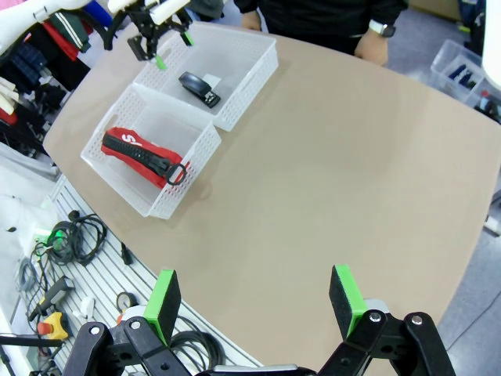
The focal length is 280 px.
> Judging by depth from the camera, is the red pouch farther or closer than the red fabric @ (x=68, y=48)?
closer
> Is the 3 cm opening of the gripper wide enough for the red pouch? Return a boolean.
false
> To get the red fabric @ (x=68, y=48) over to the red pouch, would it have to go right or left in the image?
right
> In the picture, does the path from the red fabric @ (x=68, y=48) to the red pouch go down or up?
down
